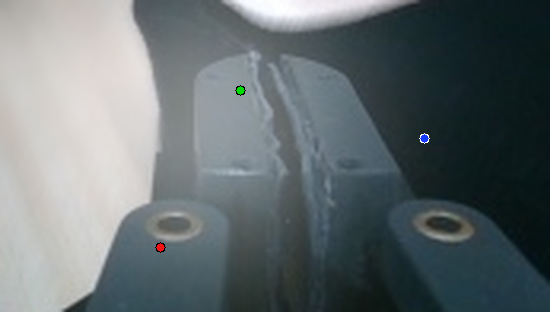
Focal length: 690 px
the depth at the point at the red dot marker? 6.8 cm
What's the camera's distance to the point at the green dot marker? 9.7 cm
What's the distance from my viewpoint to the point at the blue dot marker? 14.9 cm
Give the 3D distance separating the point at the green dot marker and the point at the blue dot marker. 6.3 cm
